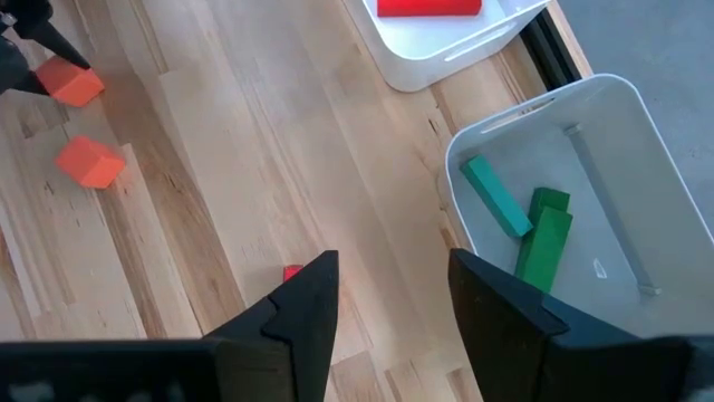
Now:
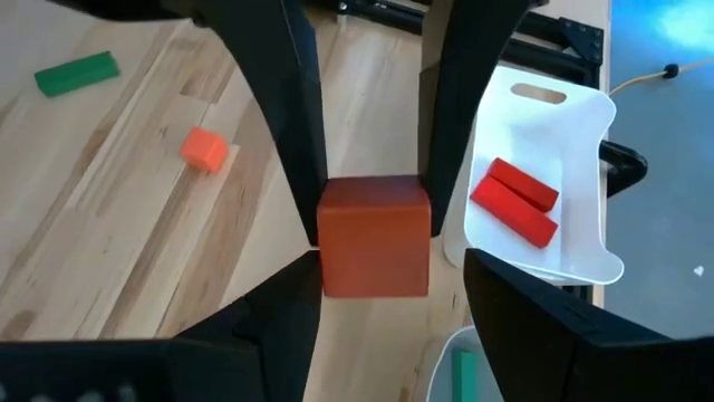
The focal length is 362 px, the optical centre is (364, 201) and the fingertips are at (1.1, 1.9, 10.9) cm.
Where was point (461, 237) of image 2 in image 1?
[392, 57]
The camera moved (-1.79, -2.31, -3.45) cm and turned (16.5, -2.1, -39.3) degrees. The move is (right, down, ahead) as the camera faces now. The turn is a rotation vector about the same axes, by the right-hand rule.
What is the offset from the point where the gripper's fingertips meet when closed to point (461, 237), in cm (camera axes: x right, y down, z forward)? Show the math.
Match in image 1: (392, 57)
Lens distortion: small
With the camera's turn undone = (392, 57) rotated by (-16.5, 2.1, 39.3) degrees = (450, 211)
Disparity in y = 211 - 237 = -26 px
Pixels from centre = 211 - 201 = 10 px
Depth = (focal length * move down - pixels from centre * move ahead) / disparity = (362 * (-2.31) - 10 * (-3.45)) / (-26) = (-836.22 - (-34.5)) / (-26) = -801.72 / (-26) = 30.8 cm
Right of the camera = (x - centre x) * depth / focal length = (461 - 364) * 30.8 / 362 = 8.3 cm
Down from the camera = (y - centre y) * depth / focal length = (237 - 201) * 30.8 / 362 = 3.1 cm
From the fingertips = (right, down, depth) - fingertips = (8.3, 3.1, 30.8) - (1.1, 1.9, 10.9) = (7.2, 1.2, 19.9) cm
Between the fingers? no
